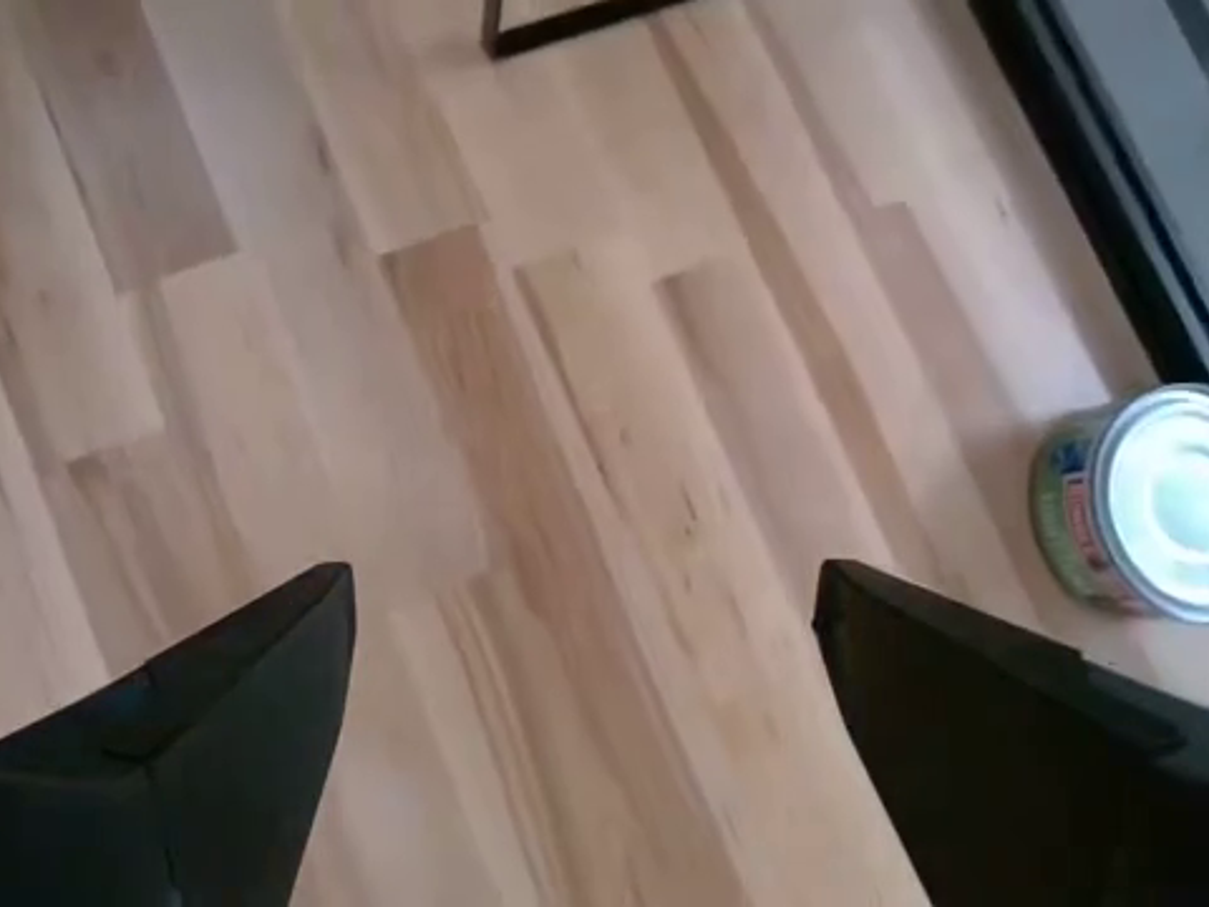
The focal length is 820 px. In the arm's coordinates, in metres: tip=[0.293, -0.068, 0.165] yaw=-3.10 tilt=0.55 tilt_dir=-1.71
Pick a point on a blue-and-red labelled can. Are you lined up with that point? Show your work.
Blue-and-red labelled can: at (1167, 479)
Spot straight below the gripper: (495, 597)
Offset right in the image ≈ 0.236 m
Offset up in the image ≈ 0.041 m
Image right, in the arm's axes = (cos(yaw), sin(yaw)) = (cos(-3.10), sin(-3.10)) = (-0.999, -0.042)
Image up, in the arm's axes = (-sin(yaw), cos(yaw)) = (0.042, -0.999)
Move = offset right × image right + offset up × image up = 0.236 × (-0.999, -0.042) + 0.041 × (0.042, -0.999) = (-0.234, -0.051) m
New position = tip + move = (0.293, -0.068) + (-0.234, -0.051) = (0.059, -0.119) m
Length of the move = √((-0.234)² + (-0.051)²) = 0.239 m
Lined up (within 0.02 m)? 0.239 ≥ 0.02, so no
